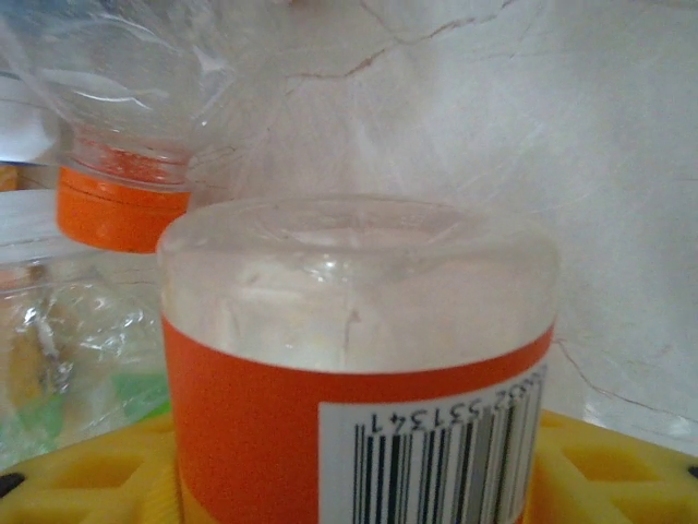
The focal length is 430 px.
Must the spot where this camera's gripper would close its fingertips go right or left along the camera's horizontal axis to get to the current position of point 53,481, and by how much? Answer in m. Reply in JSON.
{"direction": "left", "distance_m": 0.044}

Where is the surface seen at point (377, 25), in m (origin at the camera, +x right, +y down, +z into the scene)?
(0.009, -0.063, 0.112)

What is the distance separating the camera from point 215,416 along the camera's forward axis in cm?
4.8

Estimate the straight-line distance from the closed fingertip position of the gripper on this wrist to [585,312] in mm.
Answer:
65

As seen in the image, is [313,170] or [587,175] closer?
[587,175]

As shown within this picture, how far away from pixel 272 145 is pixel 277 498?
0.332ft

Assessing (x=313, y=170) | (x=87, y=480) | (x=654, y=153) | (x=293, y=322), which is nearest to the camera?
(x=293, y=322)

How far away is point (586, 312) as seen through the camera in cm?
10.7

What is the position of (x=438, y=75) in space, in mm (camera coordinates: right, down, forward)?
(24, -48, 110)

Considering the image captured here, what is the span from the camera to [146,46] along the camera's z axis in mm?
87

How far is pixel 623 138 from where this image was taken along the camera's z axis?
0.325 feet

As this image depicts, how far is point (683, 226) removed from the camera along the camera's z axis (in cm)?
9.8

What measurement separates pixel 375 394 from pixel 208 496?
29 mm

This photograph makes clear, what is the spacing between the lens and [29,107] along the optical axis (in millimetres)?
110

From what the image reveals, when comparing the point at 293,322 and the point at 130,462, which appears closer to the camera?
the point at 293,322

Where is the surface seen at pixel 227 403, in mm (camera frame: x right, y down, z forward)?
(-13, 15, 46)

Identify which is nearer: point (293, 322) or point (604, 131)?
point (293, 322)

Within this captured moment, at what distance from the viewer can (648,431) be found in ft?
0.351

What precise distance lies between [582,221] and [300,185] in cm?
7.6

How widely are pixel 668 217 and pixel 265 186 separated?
0.343 ft

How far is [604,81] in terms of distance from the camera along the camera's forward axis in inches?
3.88

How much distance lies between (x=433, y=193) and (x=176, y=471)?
0.086 m

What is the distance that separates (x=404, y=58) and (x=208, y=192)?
0.071m

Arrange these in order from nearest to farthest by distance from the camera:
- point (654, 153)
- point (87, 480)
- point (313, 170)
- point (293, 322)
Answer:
point (293, 322) → point (87, 480) → point (654, 153) → point (313, 170)

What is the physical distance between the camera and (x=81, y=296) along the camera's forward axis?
0.149 metres

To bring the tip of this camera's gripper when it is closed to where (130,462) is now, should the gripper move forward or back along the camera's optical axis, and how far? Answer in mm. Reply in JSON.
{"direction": "back", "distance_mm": 24}

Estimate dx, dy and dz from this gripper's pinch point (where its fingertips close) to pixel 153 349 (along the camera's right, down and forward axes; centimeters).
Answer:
(-7.0, -0.4, 6.0)
